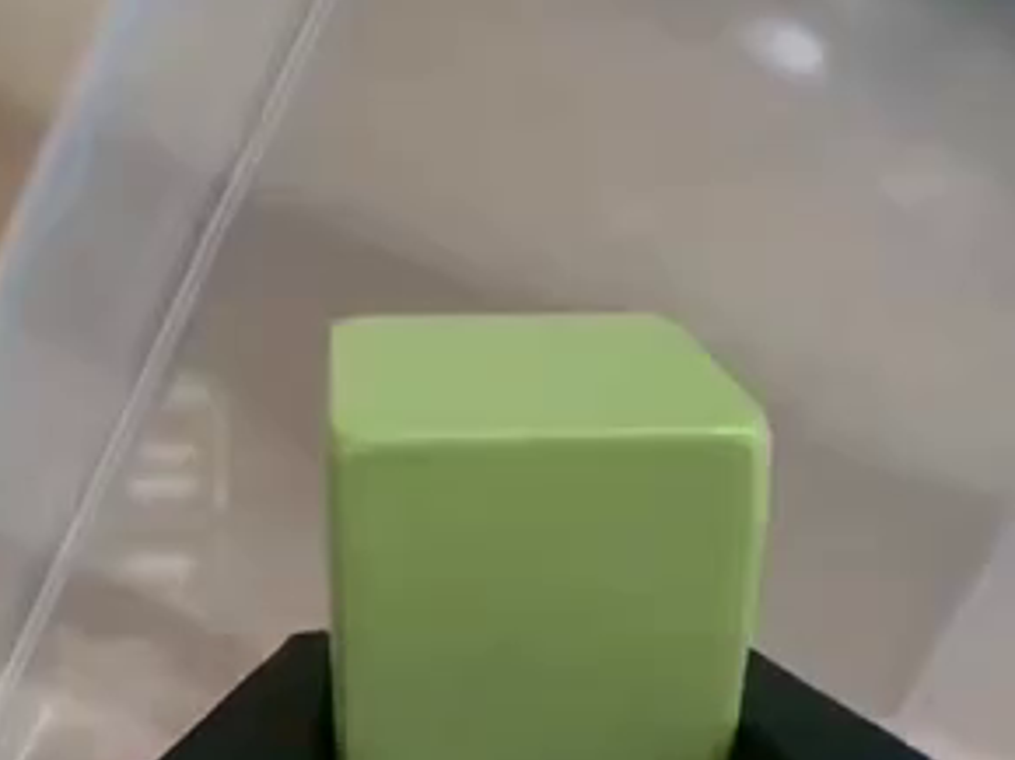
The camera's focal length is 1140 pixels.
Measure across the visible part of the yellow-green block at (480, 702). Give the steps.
Real size ≈ 2.8 cm
Edge pixels: (341, 702), (736, 702)
Apparent size = 736 - 341 = 395 px
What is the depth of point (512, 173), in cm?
15.1
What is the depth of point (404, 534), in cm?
7.5
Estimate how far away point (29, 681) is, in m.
0.160
